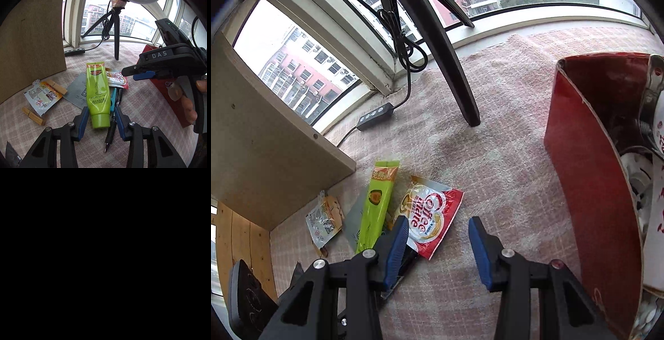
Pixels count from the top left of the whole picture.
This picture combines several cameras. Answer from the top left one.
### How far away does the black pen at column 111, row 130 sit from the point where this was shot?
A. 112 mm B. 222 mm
A

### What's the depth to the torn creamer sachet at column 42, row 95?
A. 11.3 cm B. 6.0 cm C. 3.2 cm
A

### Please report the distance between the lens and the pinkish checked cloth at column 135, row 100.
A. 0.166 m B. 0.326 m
A

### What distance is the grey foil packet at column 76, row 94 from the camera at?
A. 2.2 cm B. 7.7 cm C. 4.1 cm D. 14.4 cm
D

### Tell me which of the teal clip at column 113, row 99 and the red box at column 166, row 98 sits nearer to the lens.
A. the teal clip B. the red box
A

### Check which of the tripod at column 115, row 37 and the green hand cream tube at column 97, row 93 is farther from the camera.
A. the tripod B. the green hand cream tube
A

